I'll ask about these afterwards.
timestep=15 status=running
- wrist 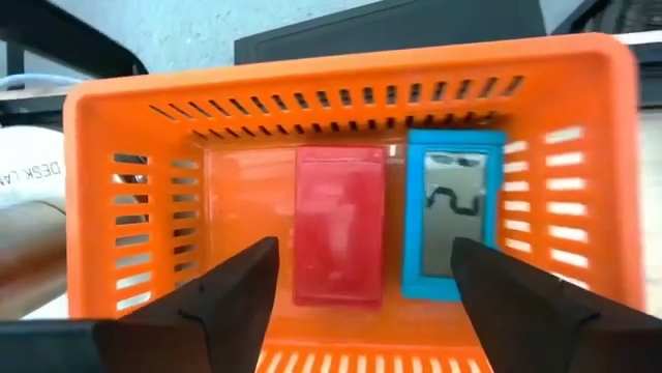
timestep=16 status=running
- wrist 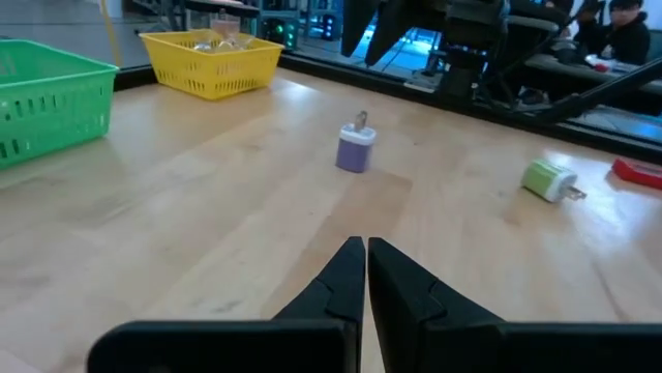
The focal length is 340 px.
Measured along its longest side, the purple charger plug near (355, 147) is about 5.6 centimeters.
